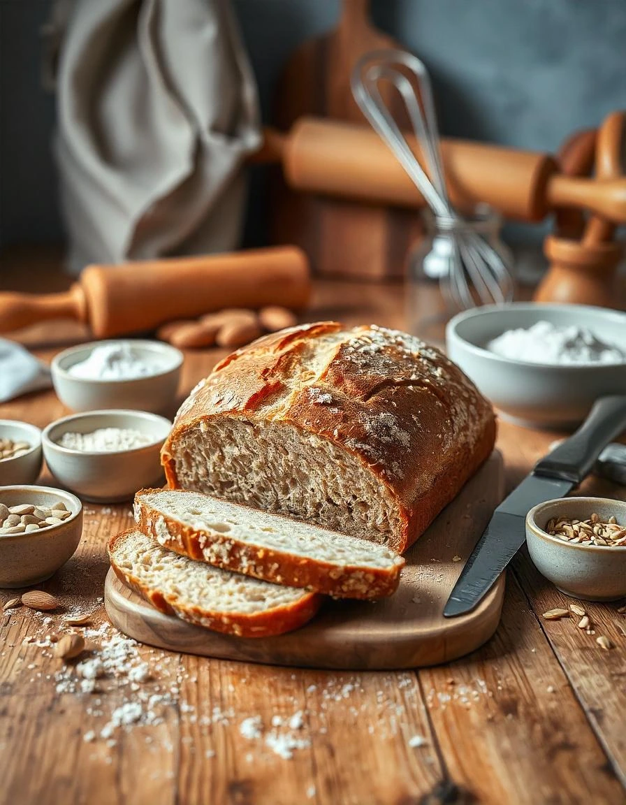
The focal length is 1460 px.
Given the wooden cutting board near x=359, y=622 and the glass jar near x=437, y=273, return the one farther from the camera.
The glass jar.

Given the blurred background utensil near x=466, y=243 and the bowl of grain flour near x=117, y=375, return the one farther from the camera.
The blurred background utensil.

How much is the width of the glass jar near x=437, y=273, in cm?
Approximately 8.8 centimeters.

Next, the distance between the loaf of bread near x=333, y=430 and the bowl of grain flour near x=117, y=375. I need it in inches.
Approximately 9.7 inches.

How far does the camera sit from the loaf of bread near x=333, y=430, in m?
Approximately 0.811 meters.

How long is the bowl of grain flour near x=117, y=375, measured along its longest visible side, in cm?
Approximately 8.7 centimeters.

